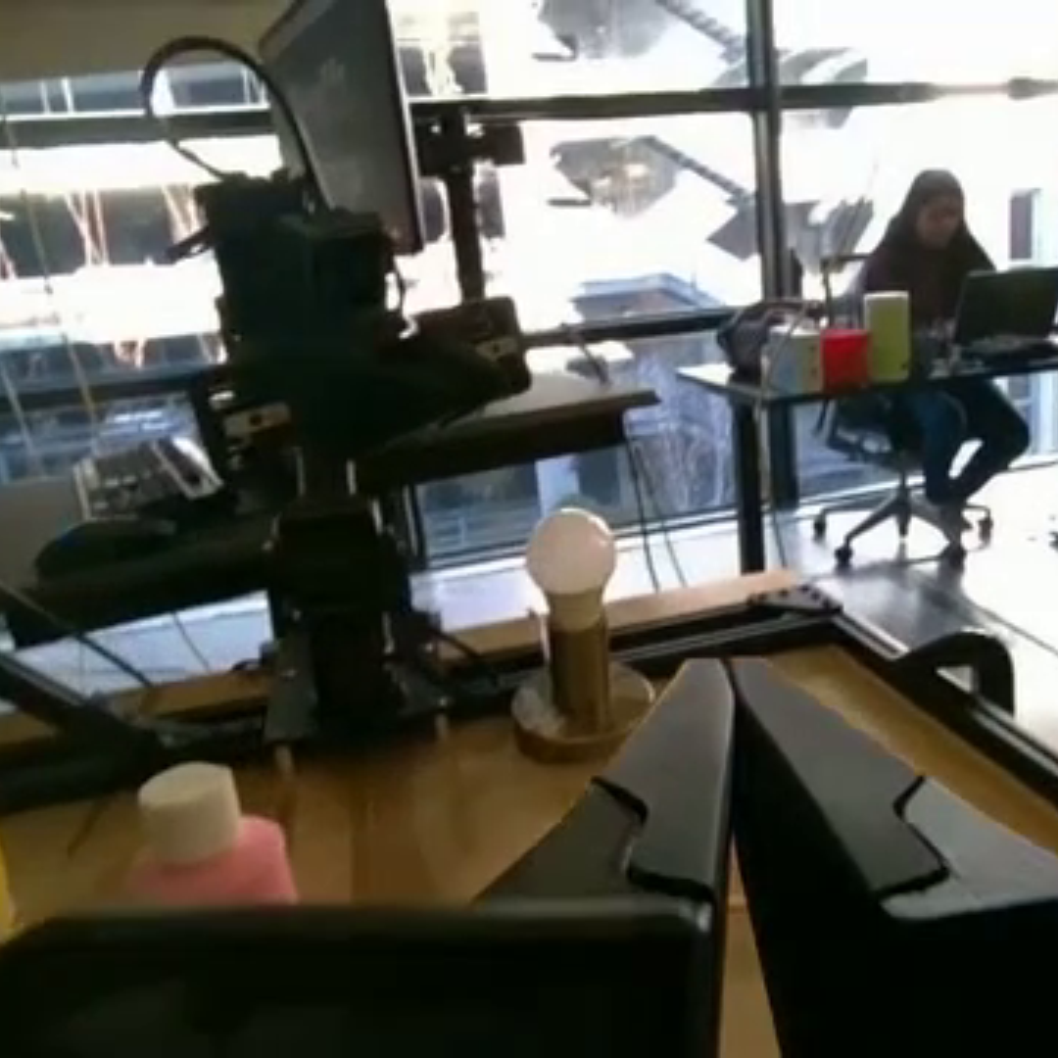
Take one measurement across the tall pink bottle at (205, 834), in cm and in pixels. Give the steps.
Real size ≈ 4.2 cm
Endpoints: (145, 834), (283, 834)
Apparent size = 283 - 145 = 138 px
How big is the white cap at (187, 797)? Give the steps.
Real size ≈ 3.2 cm
Endpoints: (182, 764), (198, 860)
Apparent size = sqrt((198 - 182)^2 + (860 - 764)^2) = 97 px
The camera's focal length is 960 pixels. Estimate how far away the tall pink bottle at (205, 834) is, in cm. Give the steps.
Depth = focal length * real size / apparent size = 960 * 4.2 / 138 = 29.2 cm
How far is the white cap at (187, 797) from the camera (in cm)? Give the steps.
Depth = focal length * real size / apparent size = 960 * 3.2 / 97 = 31.7 cm
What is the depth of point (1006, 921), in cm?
4.5
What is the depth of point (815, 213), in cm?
376.0
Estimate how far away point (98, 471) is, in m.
1.214
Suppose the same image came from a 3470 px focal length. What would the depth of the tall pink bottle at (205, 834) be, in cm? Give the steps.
Depth = focal length * real size / apparent size = 3470 * 4.2 / 138 = 105.6 cm
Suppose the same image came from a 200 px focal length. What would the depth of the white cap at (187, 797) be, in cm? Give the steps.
Depth = focal length * real size / apparent size = 200 * 3.2 / 97 = 6.6 cm
